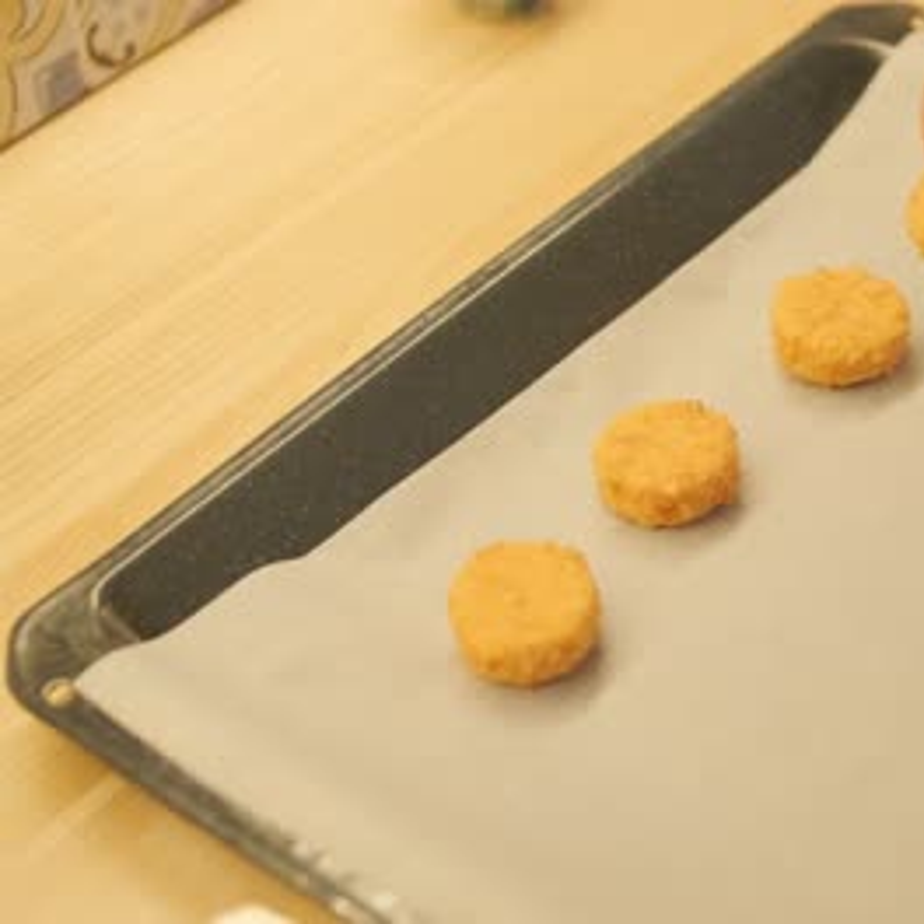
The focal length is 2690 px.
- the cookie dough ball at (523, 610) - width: 2.0 in.
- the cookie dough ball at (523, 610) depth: 34.9 in.
